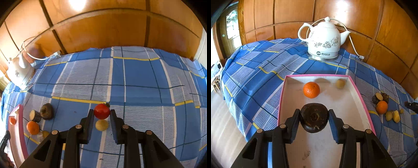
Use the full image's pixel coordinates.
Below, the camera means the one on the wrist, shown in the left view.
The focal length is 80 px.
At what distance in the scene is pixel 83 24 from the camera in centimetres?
21.9

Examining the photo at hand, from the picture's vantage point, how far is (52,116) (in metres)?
0.174

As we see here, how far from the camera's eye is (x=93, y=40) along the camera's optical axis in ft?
0.932

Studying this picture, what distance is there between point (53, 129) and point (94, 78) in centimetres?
17.9

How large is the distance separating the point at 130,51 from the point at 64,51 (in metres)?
0.310

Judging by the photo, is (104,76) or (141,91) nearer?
(141,91)

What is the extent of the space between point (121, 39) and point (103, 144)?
0.349m

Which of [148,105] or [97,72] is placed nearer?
[148,105]

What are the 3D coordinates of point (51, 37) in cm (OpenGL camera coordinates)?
(-23.9, 25.1, -25.5)

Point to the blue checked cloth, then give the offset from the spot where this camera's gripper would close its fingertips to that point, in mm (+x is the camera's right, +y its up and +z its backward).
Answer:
[142,72], offset (114, 87, -71)

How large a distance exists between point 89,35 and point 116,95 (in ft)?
0.866

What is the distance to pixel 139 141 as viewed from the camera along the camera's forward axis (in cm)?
6.3

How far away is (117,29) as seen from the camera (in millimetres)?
229

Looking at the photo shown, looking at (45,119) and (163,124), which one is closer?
(163,124)

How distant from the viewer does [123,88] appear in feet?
0.610

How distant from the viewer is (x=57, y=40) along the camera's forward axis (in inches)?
10.90

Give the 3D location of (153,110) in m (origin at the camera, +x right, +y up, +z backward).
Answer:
(0.114, -0.045, -0.146)

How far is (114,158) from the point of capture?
111 millimetres

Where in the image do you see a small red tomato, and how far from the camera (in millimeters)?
[102, 111], 119 millimeters
